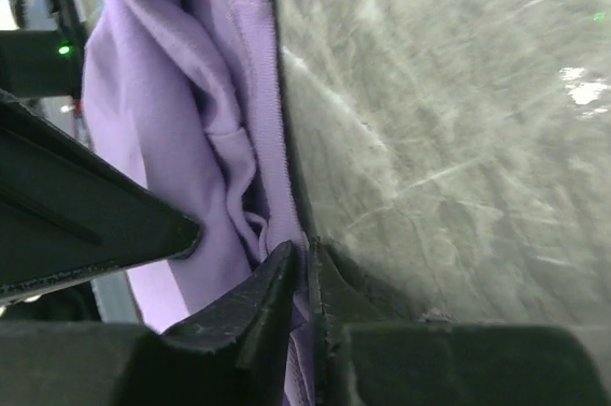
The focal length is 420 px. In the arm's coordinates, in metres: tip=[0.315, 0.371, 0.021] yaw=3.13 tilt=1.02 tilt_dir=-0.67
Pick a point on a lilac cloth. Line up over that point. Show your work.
Lilac cloth: pixel (182, 105)
Where the gripper would land: (301, 252)
Offset right in the picture: about -0.051 m
Offset up in the picture: about 0.048 m
Picture right, in the arm's axes = (cos(yaw), sin(yaw)) = (cos(3.13), sin(3.13)) = (-1.000, 0.012)
Picture up, in the arm's axes = (-sin(yaw), cos(yaw)) = (-0.012, -1.000)
Move = offset right * picture right + offset up * picture up = -0.051 * (-1.000, 0.012) + 0.048 * (-0.012, -1.000) = (0.050, -0.049) m
Goal = tip + move = (0.315, 0.371) + (0.050, -0.049) = (0.365, 0.322) m
Length of the move = sqrt(0.050^2 + (-0.049)^2) = 0.070 m
Already lined up (within 0.02 m)? 0.070 >= 0.02, so no
